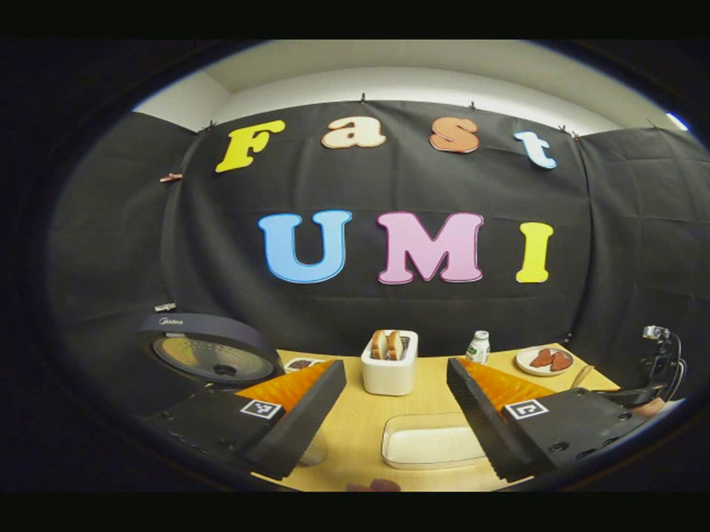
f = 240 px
The spot at (318,119) is how far from the camera?
[1] 163.8 centimeters
[2] 73.1 centimeters
[3] 109.4 centimeters
2
The table located at (356,425) is how far from the camera?
[1] 61.4 centimeters
[2] 43.4 centimeters
2
The white toaster located at (389,367) is how far from the camera?
[1] 51.0 centimeters
[2] 36.0 centimeters
1
The small white bottle located at (478,346) is how far from the camera?
[1] 53.6 centimeters
[2] 29.4 centimeters
1
The spot at (324,210) is how far from the camera?
[1] 167.8 centimeters
[2] 77.6 centimeters
2
The spot at (346,164) is how far from the camera?
[1] 113.3 centimeters
[2] 171.9 centimeters
[3] 74.6 centimeters
3
